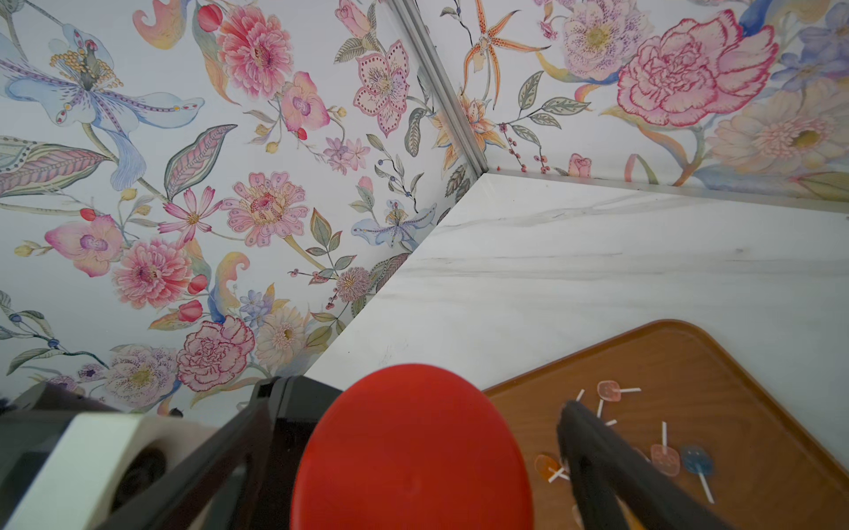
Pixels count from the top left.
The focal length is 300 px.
### Looking at this frame, how far are the fingertips from the red lid at (413, 459)?
1.7 cm

